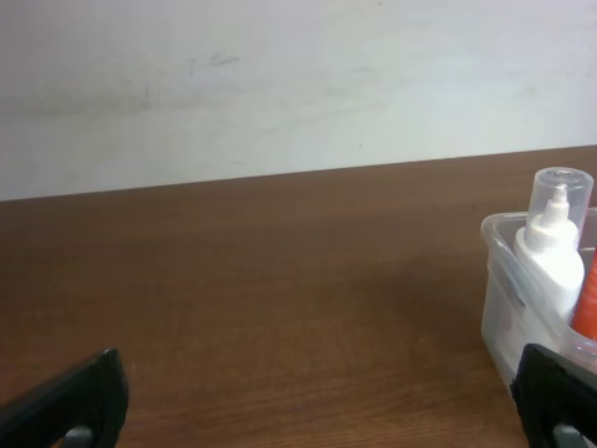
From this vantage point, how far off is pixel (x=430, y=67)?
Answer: roughly 57.0 centimeters
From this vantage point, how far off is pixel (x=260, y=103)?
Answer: roughly 58.3 centimeters
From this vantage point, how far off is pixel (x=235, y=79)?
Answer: roughly 56.6 centimeters
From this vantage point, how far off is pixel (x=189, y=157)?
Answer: roughly 61.4 centimeters
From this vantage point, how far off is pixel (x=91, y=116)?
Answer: roughly 58.1 centimeters
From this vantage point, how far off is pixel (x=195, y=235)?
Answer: roughly 48.9 centimeters
